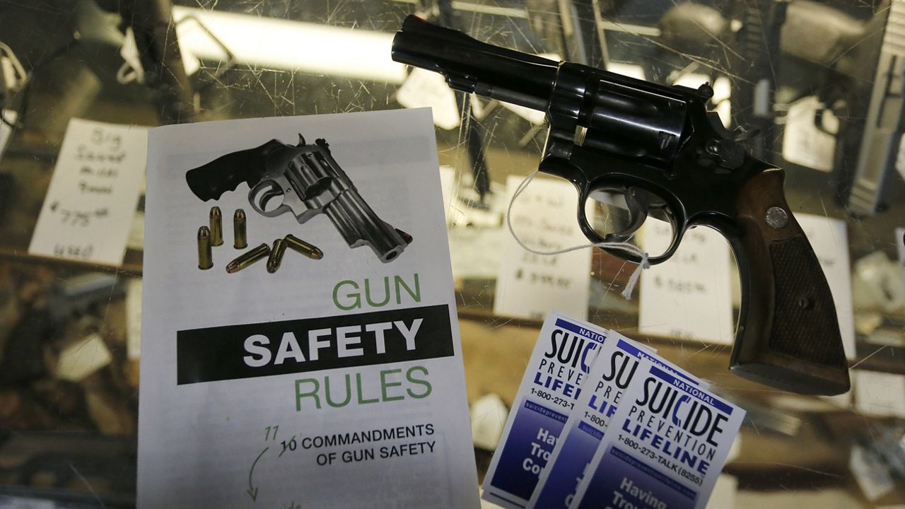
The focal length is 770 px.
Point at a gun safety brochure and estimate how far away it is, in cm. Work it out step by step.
Position in the image: (300, 318)
Endpoints: (284, 119), (317, 505)
Apparent size = sqrt((317 - 284)**2 + (505 - 119)**2) = 387 px
True size ~ 17.4 cm
Depth = focal length * true size / apparent size = 770 * 17.4 / 387 = 34.6 cm
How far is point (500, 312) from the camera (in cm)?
35.6
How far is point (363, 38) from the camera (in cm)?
40.3
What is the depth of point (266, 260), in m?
0.352
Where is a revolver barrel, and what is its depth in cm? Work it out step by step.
Position in the image: (476, 64)
Endpoints: (394, 37), (552, 90)
Apparent size = sqrt((552 - 394)**2 + (90 - 37)**2) = 167 px
True size ~ 7.5 cm
Depth = focal length * true size / apparent size = 770 * 7.5 / 167 = 34.6 cm
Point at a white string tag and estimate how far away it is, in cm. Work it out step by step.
Position in the image: (611, 245)
Endpoints: (510, 206), (640, 273)
Apparent size = sqrt((640 - 510)**2 + (273 - 206)**2) = 146 px
True size ~ 6.9 cm
Depth = focal length * true size / apparent size = 770 * 6.9 / 146 = 36.4 cm
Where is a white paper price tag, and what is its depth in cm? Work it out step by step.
Position in the image: (91, 193)
Endpoints: (70, 258), (117, 126)
Apparent size = sqrt((117 - 70)**2 + (258 - 126)**2) = 140 px
True size ~ 6.7 cm
Depth = focal length * true size / apparent size = 770 * 6.7 / 140 = 36.9 cm
